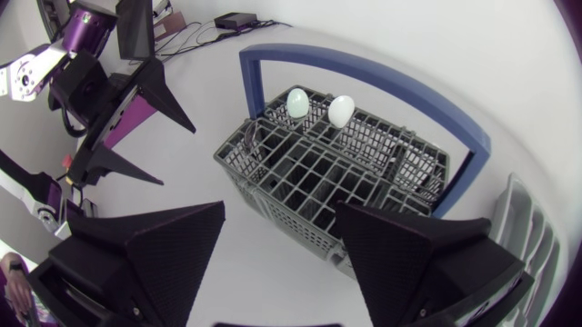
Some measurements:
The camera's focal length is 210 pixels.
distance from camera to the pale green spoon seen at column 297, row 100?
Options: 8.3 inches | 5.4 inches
8.3 inches
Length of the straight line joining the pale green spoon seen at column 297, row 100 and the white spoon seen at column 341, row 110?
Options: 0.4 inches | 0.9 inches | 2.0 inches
2.0 inches
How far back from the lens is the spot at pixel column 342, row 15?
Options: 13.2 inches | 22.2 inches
22.2 inches
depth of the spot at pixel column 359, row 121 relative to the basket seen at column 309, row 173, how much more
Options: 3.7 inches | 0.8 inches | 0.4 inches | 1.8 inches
1.8 inches
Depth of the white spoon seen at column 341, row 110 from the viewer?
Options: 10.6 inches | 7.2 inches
7.2 inches
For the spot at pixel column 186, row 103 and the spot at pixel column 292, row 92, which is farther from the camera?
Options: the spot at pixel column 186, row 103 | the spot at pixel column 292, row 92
the spot at pixel column 186, row 103
